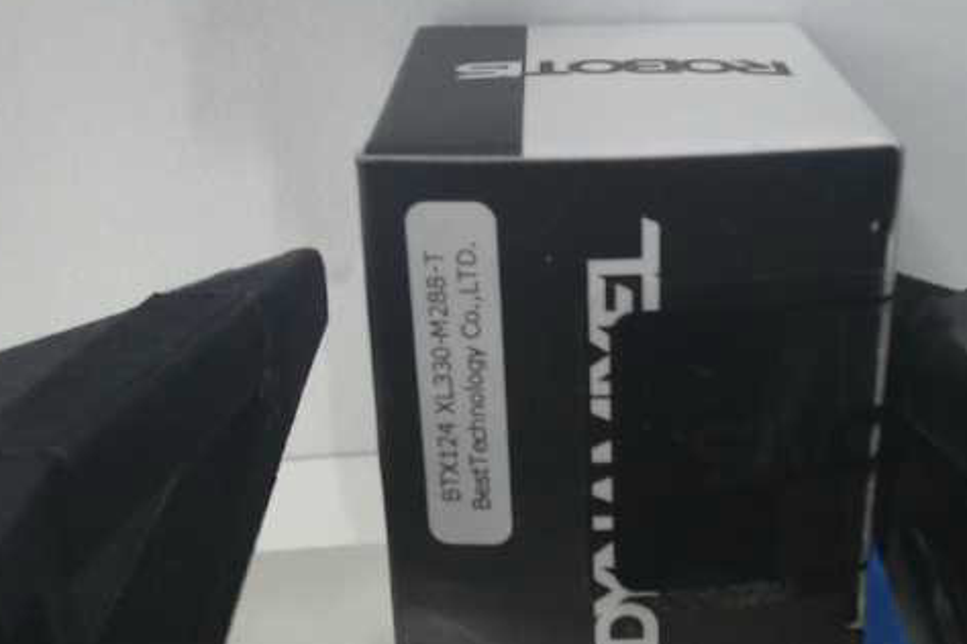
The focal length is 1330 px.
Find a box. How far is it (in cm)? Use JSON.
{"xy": [627, 225], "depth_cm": 11.3}
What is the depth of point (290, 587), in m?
0.225
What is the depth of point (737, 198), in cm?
11.3
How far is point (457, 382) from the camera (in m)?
0.138
